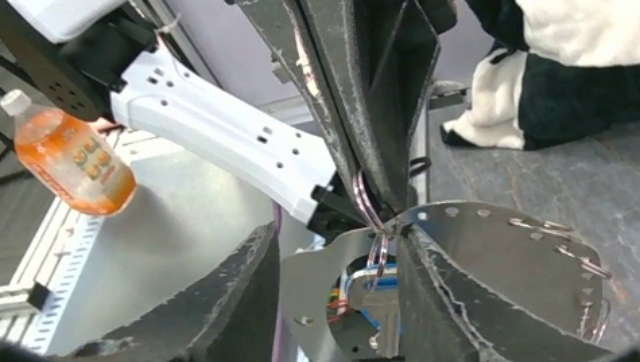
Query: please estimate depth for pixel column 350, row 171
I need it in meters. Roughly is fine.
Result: 0.17 m
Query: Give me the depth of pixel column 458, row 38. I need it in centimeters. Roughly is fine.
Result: 74 cm
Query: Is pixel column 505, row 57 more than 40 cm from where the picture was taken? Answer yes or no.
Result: Yes
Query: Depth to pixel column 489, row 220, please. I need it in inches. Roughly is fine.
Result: 7 in
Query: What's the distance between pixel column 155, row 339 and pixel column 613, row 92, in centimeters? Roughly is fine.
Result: 52 cm
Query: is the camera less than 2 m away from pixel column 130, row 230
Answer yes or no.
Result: Yes
